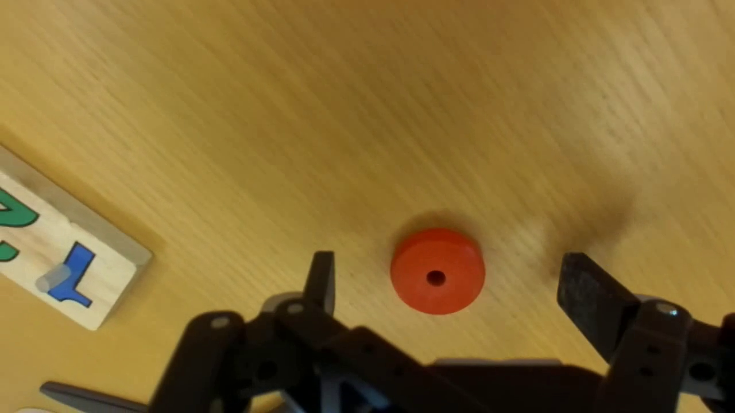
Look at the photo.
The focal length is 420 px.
If I'm looking through this camera, how far away is the pale wooden tabletop @ (356, 126)?
A) 15.4 cm
B) 8.1 cm
C) 29.2 cm
D) 4.3 cm
-> A) 15.4 cm
Which of the spot at pixel (258, 33) and the light wooden strip @ (54, 241) is at the greater distance from the camera?
A) the light wooden strip @ (54, 241)
B) the spot at pixel (258, 33)
-> A) the light wooden strip @ (54, 241)
Depth estimate for the spot at pixel (72, 376), please.
A) 24.0 cm
B) 108.5 cm
C) 11.3 cm
D) 51.0 cm
-> A) 24.0 cm
Camera-to-small flat round red-orange disc @ (438, 263) range?
A) 3.7 cm
B) 7.8 cm
C) 16.3 cm
-> C) 16.3 cm
From the camera, how far is the spot at pixel (309, 54)?
A) 14.6 cm
B) 21.8 cm
-> A) 14.6 cm
